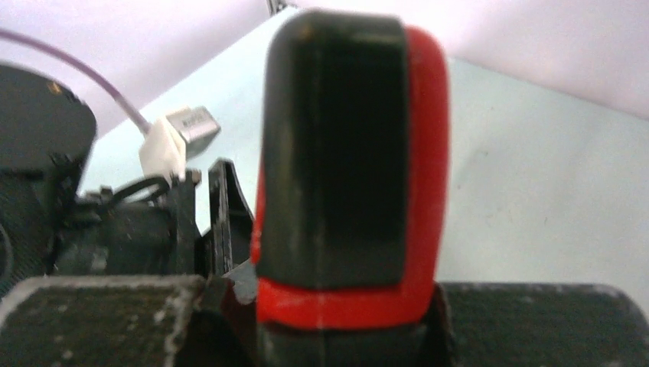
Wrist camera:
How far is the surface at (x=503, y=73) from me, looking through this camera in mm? 549
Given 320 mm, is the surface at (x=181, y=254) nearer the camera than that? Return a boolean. True
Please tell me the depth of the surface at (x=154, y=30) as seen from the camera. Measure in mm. 596
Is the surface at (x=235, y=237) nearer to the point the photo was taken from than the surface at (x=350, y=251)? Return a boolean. False
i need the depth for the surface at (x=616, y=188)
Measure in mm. 406
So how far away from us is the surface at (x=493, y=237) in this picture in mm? 385
